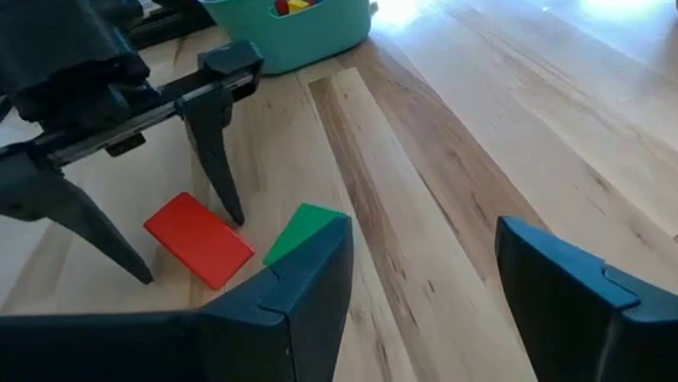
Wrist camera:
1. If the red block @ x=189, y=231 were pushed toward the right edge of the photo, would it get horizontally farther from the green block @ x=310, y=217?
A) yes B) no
B
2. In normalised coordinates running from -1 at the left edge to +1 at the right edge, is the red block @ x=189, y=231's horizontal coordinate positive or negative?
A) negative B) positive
A
